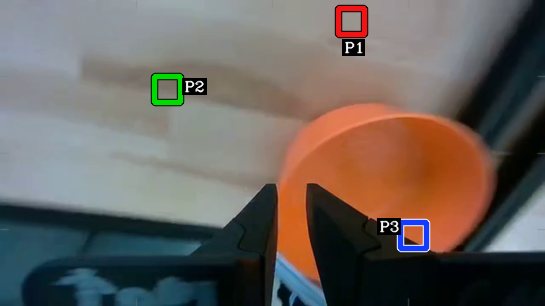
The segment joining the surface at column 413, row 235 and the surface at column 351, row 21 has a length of 13.0 centimeters.
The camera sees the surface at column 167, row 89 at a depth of 15.7 centimeters.
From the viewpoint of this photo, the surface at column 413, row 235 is 17.0 centimeters away.
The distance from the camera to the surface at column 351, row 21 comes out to 14.2 centimeters.
